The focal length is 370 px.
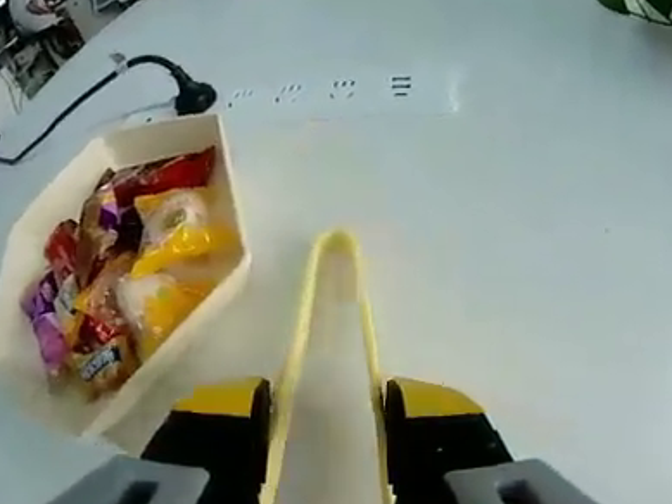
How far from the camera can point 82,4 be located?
2.31 meters

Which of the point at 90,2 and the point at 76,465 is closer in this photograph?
the point at 76,465

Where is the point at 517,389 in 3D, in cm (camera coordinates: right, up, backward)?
(7.1, -5.5, -12.3)

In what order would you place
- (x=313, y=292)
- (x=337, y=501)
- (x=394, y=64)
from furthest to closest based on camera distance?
(x=394, y=64) > (x=313, y=292) > (x=337, y=501)

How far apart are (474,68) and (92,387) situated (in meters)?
0.31

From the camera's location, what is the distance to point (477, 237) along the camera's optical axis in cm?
16.1

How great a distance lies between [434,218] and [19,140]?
1.939ft

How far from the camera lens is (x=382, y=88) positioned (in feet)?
0.76

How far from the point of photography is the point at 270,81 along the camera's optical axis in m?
0.27

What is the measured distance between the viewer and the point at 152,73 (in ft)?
1.12

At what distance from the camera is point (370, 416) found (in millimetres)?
131

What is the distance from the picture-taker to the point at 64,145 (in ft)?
1.02

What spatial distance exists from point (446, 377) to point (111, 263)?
159mm

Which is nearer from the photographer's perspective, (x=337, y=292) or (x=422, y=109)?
(x=337, y=292)

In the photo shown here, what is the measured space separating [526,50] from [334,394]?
0.28 meters

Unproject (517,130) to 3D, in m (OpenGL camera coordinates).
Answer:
(0.109, 0.070, -0.188)

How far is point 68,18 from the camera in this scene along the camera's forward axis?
2424mm

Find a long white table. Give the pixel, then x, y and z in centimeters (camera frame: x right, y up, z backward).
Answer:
(591, 235), at (12.5, 0.5, -14.6)
